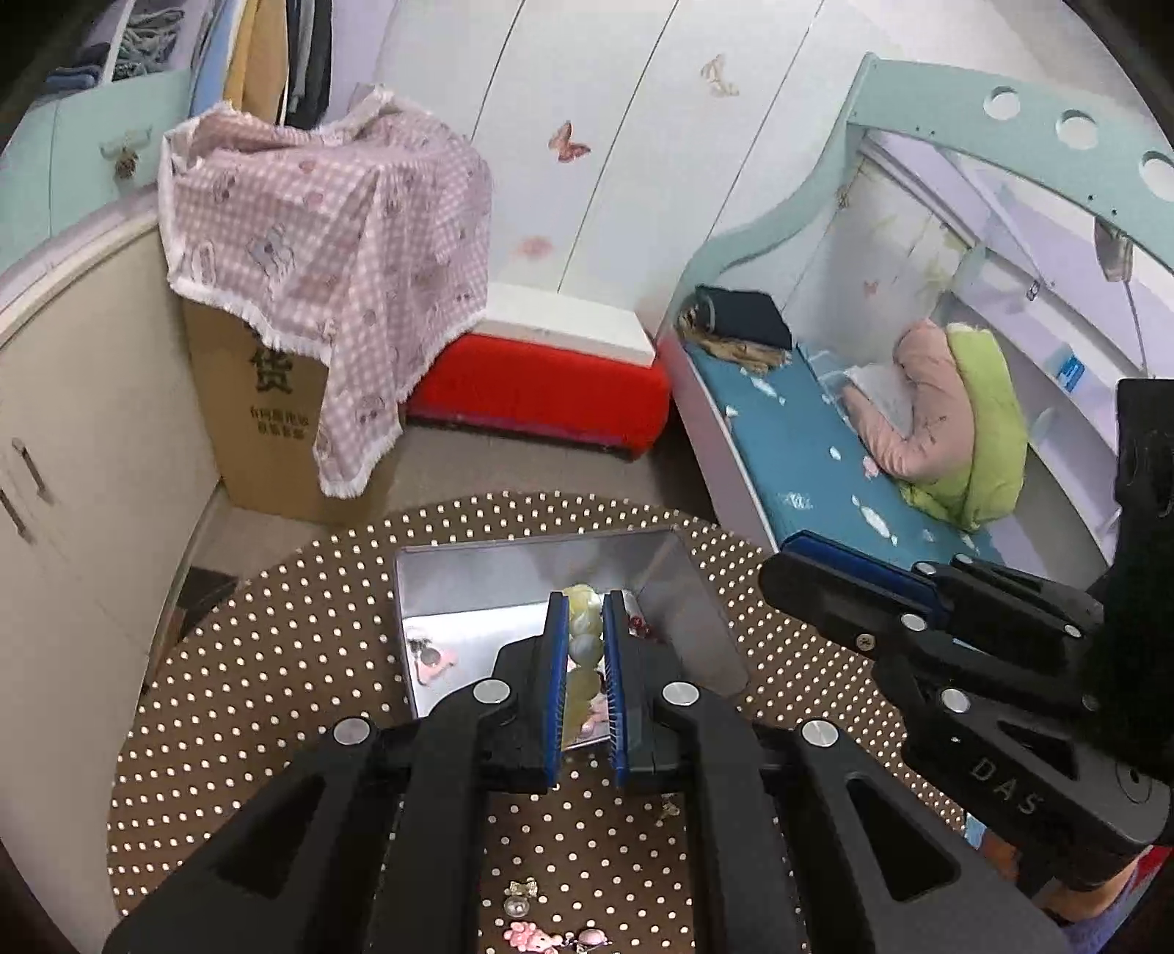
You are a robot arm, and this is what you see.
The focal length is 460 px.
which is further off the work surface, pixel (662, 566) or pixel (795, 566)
It's pixel (795, 566).
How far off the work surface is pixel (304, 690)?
It's 0 millimetres up.
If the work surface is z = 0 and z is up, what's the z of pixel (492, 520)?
Its height is 0 millimetres.
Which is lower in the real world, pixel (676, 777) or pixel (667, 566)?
Pixel (667, 566) is lower.
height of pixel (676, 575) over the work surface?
Its height is 54 millimetres.
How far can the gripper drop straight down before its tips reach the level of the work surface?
The drop is 116 millimetres.
